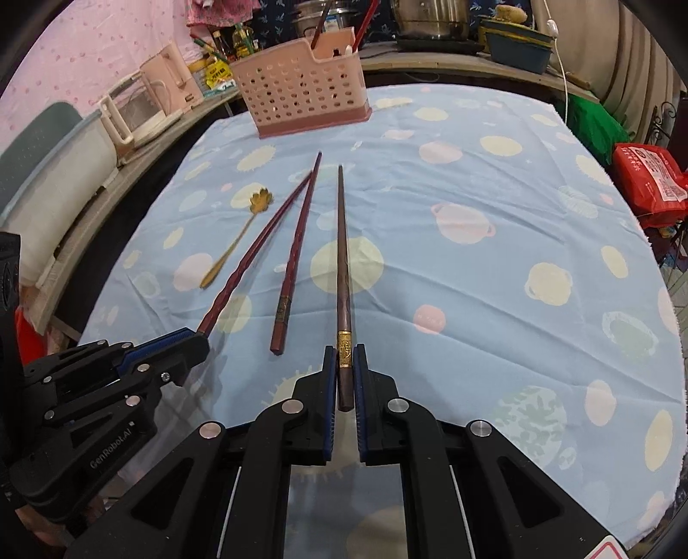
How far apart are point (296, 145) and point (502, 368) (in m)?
0.34

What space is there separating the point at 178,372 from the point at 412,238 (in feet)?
0.58

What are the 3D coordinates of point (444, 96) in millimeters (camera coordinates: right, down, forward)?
(170, -330, 346)

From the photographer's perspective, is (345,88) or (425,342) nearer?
(425,342)

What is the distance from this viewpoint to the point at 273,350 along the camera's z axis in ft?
0.53

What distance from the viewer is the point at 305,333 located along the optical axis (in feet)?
0.55

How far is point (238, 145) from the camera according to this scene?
38.3 centimetres

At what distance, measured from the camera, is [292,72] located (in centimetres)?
26.6

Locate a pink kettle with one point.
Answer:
[170,77]

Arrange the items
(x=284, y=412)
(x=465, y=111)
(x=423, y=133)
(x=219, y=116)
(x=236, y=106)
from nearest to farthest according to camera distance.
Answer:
1. (x=284, y=412)
2. (x=423, y=133)
3. (x=465, y=111)
4. (x=219, y=116)
5. (x=236, y=106)

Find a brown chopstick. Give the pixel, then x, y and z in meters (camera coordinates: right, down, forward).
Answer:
[342,258], at (-0.002, -0.021, 0.182)

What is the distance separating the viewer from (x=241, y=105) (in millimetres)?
688

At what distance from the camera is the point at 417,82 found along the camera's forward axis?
56.7 centimetres

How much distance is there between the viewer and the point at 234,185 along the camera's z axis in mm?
300

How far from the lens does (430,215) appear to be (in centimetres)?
19.8

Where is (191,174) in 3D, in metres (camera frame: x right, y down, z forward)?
(-0.263, -0.196, 0.371)

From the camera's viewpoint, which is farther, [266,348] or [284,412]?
[266,348]

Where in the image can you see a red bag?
[649, 180]

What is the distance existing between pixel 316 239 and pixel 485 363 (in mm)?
152

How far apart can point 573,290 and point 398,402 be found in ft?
0.53
